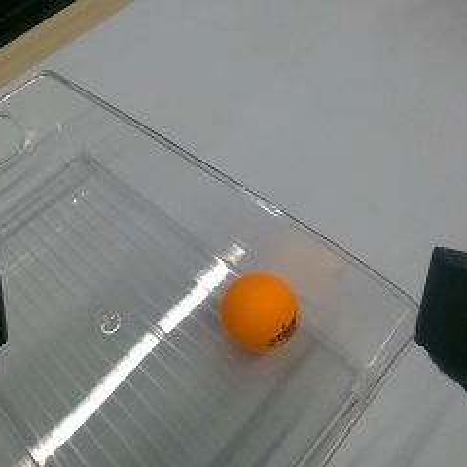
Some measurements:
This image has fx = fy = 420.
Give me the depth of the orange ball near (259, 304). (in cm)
20.7 cm.
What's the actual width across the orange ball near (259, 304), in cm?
3.7 cm.
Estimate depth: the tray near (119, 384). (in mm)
237 mm.
